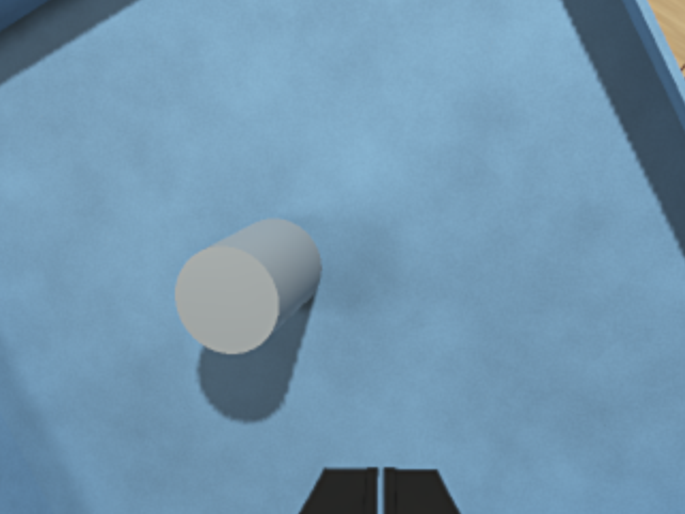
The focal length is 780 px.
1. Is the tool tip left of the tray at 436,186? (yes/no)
yes
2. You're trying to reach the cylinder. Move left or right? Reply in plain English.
Pretty sure it's left.
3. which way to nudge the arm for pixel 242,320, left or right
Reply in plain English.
Should be left.
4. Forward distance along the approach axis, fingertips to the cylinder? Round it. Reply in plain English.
About 5 inches.
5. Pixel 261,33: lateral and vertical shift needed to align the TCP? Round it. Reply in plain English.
The offset is 2 inches to the left and 3 inches up.
